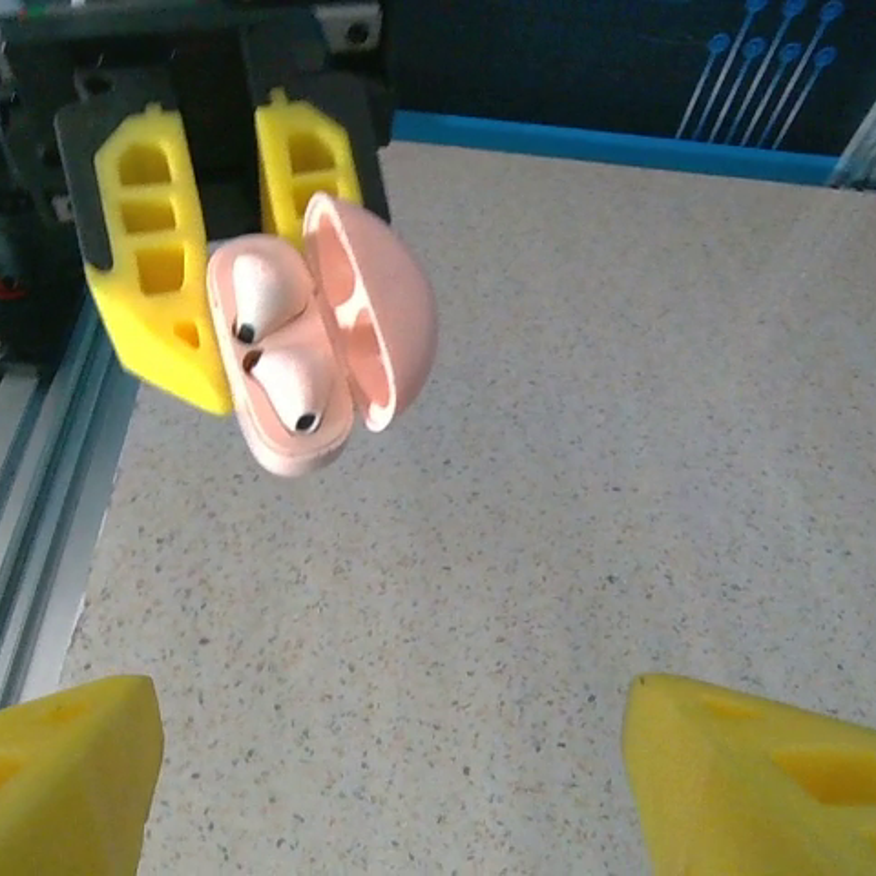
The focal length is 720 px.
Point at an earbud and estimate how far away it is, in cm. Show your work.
Position in the image: (271, 296)
Edges: (268, 260), (270, 333)
Size in pixels = √((270 − 268)² + (333 − 260)²) = 73 px
True size ≈ 1.4 cm
Depth = focal length × true size ÷ size in pixels = 720 × 1.4 ÷ 73 = 13.8 cm
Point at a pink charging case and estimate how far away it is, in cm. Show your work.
Position in the image: (360, 347)
Edges: (269, 236), (375, 432)
Size in pixels = √((375 − 269)² + (432 − 236)²) = 223 px
True size ≈ 4.6 cm
Depth = focal length × true size ÷ size in pixels = 720 × 4.6 ÷ 223 = 14.9 cm
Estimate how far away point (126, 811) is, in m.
0.083
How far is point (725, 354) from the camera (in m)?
0.532
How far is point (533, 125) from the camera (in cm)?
75.1
